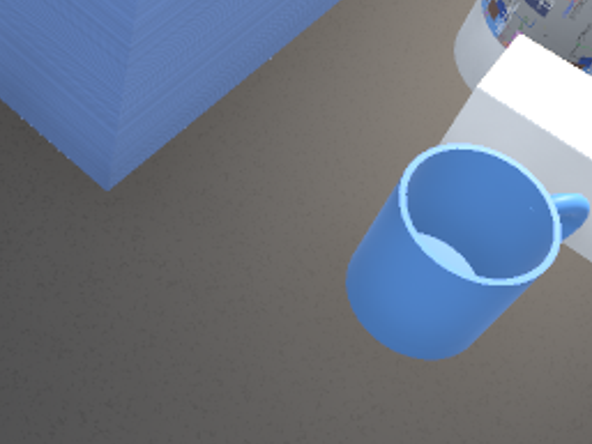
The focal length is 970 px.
point 537,272 distance to camera: 419 mm.
measured depth of point 77,136: 461 mm.
the box at 588,150 z distance from camera: 485 mm.
depth of point 102,125: 438 mm.
